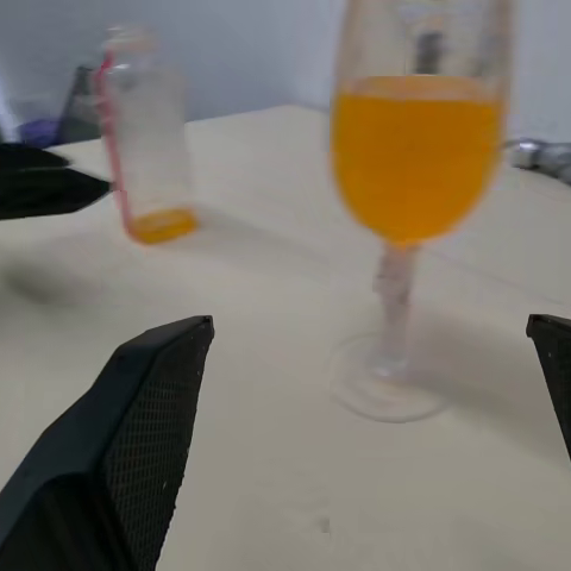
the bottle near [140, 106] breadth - 6cm
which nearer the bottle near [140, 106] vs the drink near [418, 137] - the drink
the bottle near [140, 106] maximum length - 17cm
